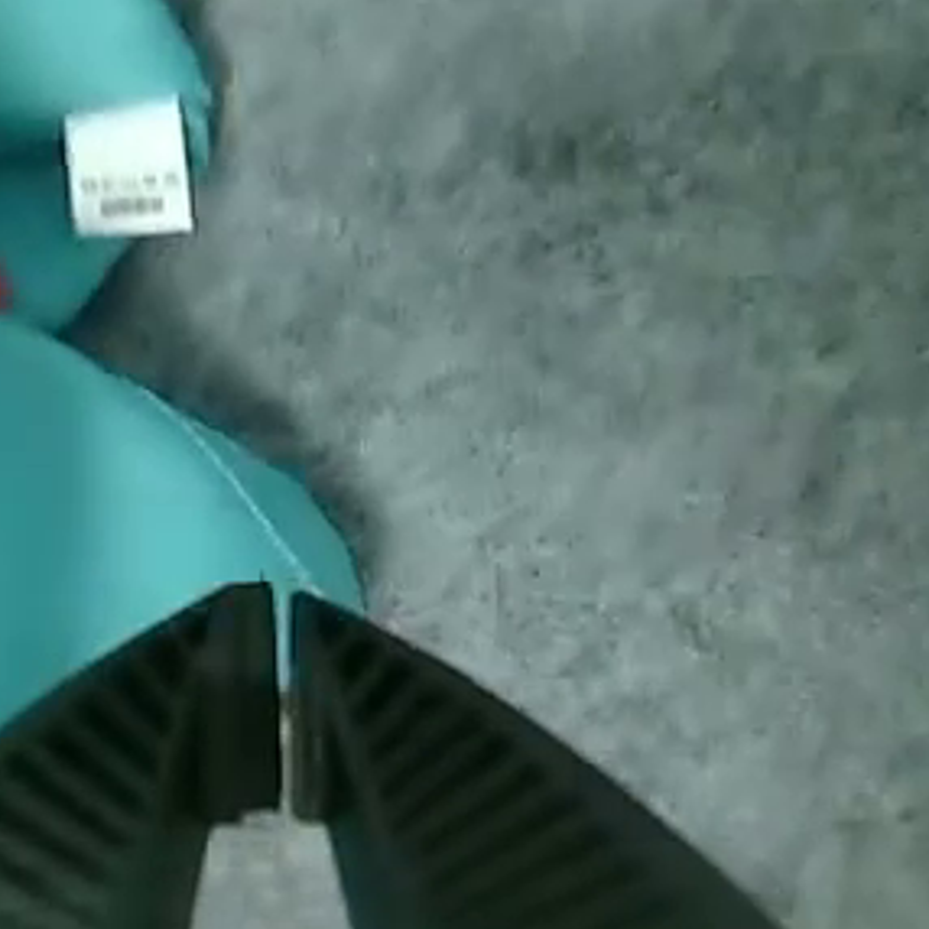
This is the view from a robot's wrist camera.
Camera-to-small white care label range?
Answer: 16.9 cm
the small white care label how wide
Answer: 1.3 cm
